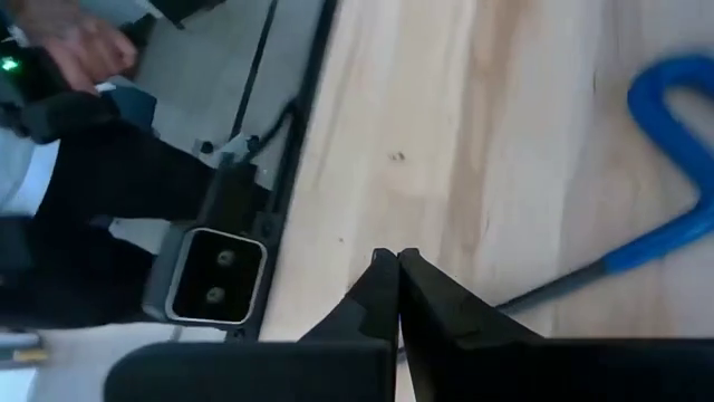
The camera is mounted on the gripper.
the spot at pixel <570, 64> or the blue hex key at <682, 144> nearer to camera The spot at pixel <570, 64> and the blue hex key at <682, 144> differ in depth, and the closer of them is the blue hex key at <682, 144>.
